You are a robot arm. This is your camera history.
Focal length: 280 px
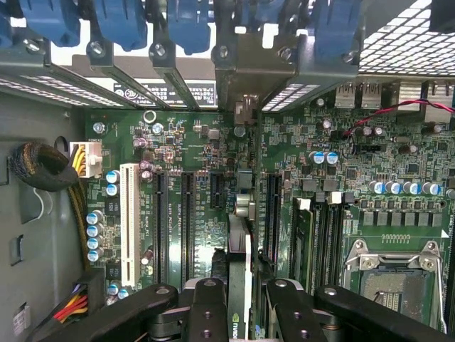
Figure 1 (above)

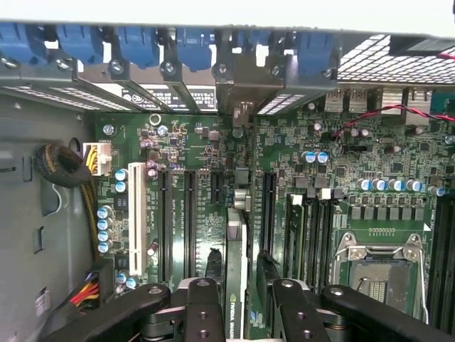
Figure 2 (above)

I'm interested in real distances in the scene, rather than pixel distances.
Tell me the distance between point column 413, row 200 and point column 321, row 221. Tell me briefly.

Just about 7.7 cm.

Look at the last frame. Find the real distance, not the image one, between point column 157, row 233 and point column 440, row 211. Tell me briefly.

About 23.0 cm.

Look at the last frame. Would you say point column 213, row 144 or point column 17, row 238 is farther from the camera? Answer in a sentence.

Point column 213, row 144 is more distant.

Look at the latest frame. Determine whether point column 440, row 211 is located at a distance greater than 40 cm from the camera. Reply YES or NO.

NO

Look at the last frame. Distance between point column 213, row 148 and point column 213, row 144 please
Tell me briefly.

Approximately 0.3 cm.

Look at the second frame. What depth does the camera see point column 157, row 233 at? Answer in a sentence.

Point column 157, row 233 sits about 22.2 cm away.

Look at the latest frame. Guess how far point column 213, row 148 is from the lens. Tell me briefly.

About 21.9 cm.

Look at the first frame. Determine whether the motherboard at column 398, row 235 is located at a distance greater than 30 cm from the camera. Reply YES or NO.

NO

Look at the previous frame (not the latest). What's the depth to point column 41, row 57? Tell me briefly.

Roughly 8.9 cm.

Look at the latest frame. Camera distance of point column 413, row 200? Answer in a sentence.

It's about 22.5 cm away.

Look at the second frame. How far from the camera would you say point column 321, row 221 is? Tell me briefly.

22.5 cm from the camera.

